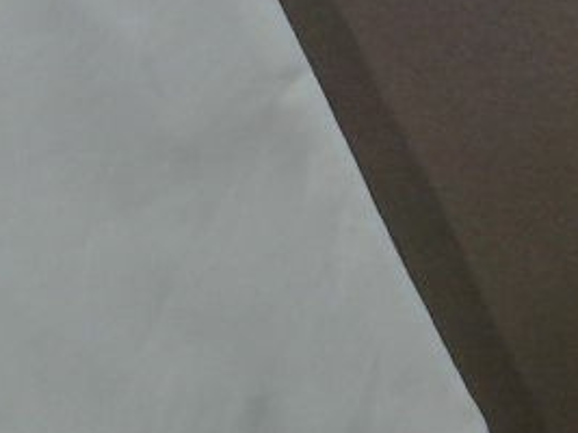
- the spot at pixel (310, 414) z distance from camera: 0.186 metres
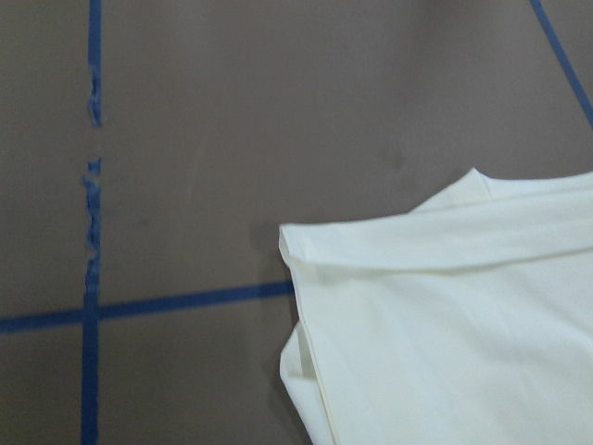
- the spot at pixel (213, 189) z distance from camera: 0.280 metres
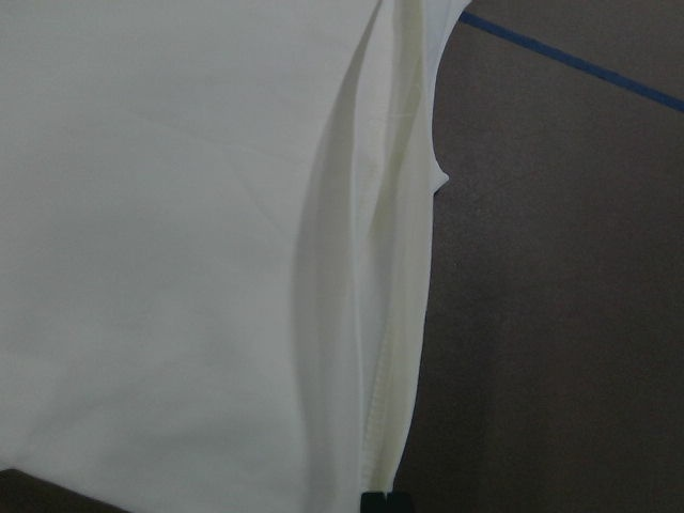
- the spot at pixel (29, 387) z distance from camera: 0.176 metres
